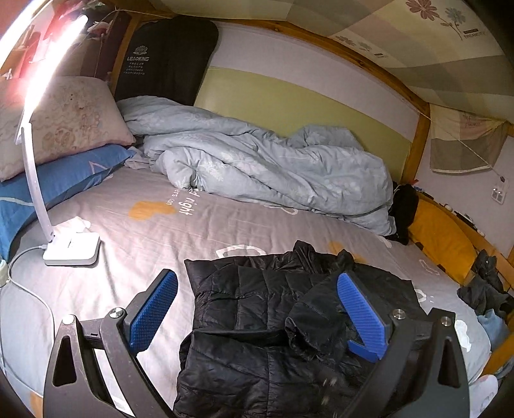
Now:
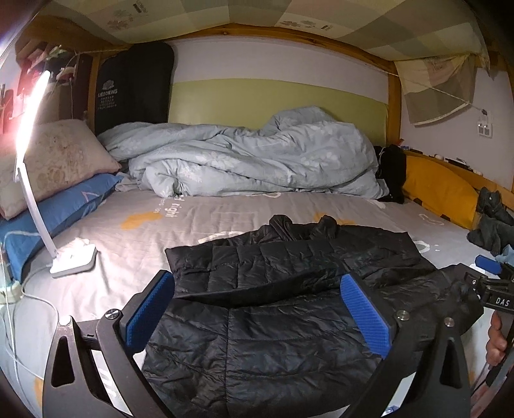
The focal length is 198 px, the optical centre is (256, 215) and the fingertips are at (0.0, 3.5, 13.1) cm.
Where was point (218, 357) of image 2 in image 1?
[260, 399]
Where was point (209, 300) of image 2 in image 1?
[246, 338]
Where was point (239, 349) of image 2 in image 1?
[280, 392]
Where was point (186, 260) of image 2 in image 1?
[212, 282]
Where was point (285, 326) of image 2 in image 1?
[316, 368]
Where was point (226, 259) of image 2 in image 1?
[255, 287]
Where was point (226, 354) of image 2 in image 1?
[267, 397]
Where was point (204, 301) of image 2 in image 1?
[240, 339]
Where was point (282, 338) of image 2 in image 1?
[314, 379]
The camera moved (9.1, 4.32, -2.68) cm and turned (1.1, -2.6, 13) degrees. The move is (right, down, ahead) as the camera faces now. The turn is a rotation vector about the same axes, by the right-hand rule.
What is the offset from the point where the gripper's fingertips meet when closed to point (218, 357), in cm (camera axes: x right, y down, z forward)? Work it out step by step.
Same point in image 1: (260, 399)
Lens distortion: too large to triangulate
Depth ≈ 15.8 cm
Right of the camera ≈ -3.8 cm
Down from the camera ≈ 14.3 cm
From the fingertips = (right, down, depth) − fingertips = (-3.8, 14.3, 15.8) − (0.0, 3.5, 13.1) = (-3.8, 10.8, 2.7) cm
Would the fingertips close on that exact spot? no
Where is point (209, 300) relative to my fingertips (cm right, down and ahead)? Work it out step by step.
Same point in image 1: (246, 338)
Lens distortion: too large to triangulate
Depth ≈ 22.7 cm
Right of the camera ≈ -5.8 cm
Down from the camera ≈ 10.7 cm
From the fingertips = (right, down, depth) − fingertips = (-5.8, 10.7, 22.7) − (0.0, 3.5, 13.1) = (-5.8, 7.2, 9.6) cm
Would the fingertips close on that exact spot? no
